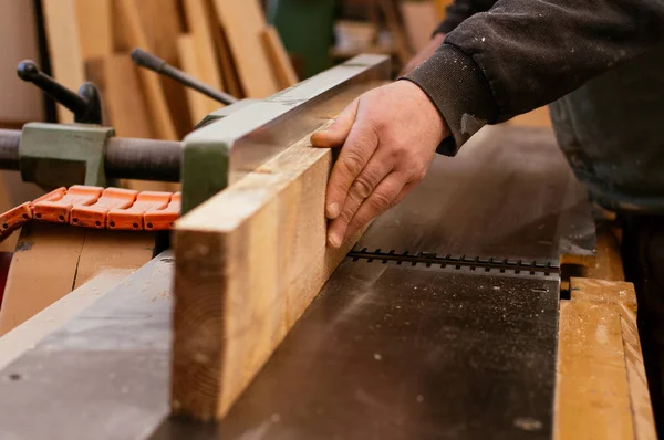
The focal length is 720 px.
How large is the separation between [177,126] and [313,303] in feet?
7.31

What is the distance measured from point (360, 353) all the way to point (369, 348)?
0.02 meters

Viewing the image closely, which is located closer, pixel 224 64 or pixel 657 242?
pixel 657 242

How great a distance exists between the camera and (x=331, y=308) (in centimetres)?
105

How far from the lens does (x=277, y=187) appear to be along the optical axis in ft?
2.90

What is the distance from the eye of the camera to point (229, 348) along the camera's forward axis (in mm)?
770

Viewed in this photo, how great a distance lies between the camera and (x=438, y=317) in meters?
1.03

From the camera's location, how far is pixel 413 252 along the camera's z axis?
130cm

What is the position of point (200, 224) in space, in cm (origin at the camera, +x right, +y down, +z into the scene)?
(-13, 1, 74)

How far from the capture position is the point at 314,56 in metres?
4.54

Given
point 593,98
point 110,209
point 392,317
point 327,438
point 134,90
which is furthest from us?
point 134,90

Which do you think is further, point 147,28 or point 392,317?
point 147,28

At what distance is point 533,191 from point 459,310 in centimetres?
80

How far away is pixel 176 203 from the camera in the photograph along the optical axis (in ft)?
4.41

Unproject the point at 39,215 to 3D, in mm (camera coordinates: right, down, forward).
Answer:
(-526, -9, 1294)

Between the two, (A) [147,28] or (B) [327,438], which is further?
(A) [147,28]

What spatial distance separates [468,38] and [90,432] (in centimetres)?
78

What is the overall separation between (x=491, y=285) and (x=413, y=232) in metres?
0.30

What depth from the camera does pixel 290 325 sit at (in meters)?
0.98

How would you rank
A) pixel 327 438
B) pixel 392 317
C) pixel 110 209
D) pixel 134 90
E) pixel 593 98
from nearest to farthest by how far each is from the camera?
1. pixel 327 438
2. pixel 392 317
3. pixel 110 209
4. pixel 593 98
5. pixel 134 90

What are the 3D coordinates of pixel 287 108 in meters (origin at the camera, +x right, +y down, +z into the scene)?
(-0.07, -0.17, 1.09)

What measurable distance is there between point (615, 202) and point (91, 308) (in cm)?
127

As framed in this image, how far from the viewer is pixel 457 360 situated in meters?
0.90
